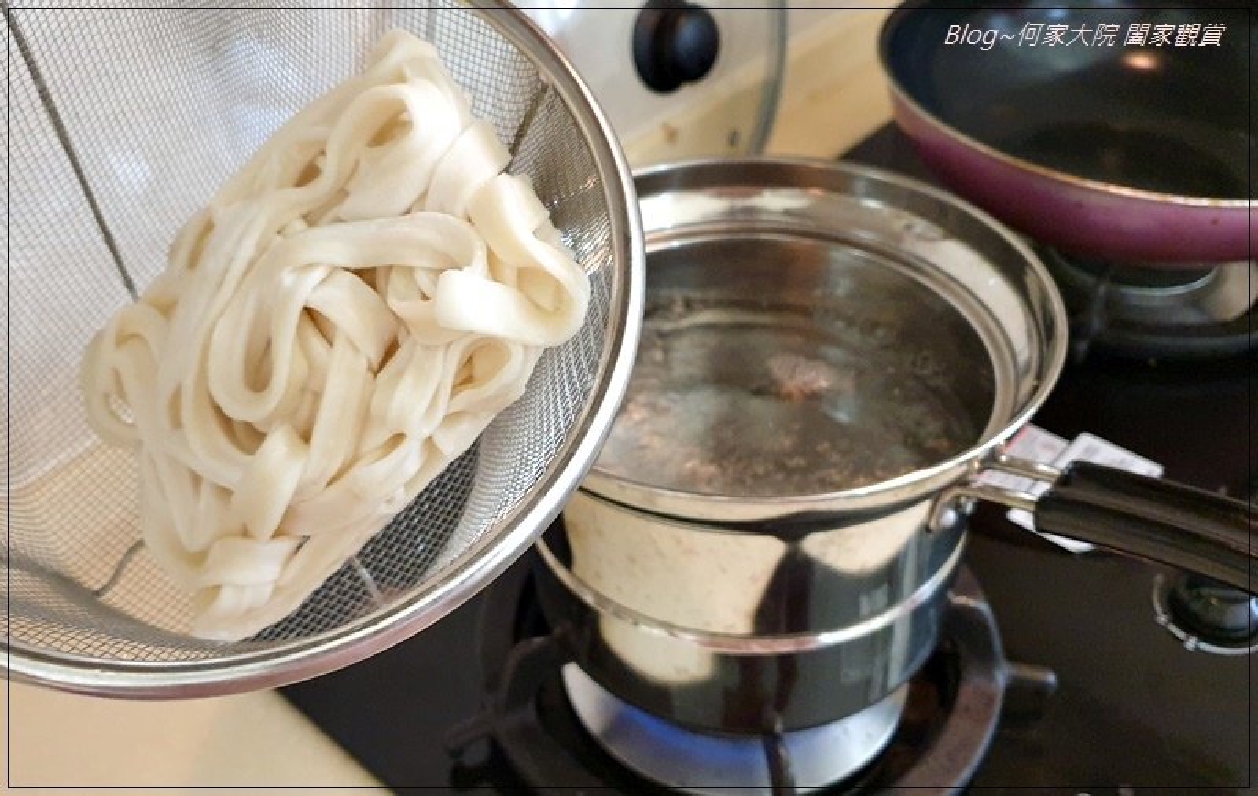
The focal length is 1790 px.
Before I do anything, I need to know how wide the pan interior at <793, 370> is. Give it in cm. Format: JSON Answer: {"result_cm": 14.6}
What's the grasp width for the cooked flat noodle at <329, 339>? Give it in cm. Format: JSON Answer: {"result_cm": 11.1}
depth of the pan interior at <793, 370>
Give it in cm. Format: JSON Answer: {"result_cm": 74.3}
How far apart, point to point, are the cooked flat noodle at <329, 339> and the pan interior at <793, 370>? Give it in cm. Format: JSON Answer: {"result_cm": 24.8}
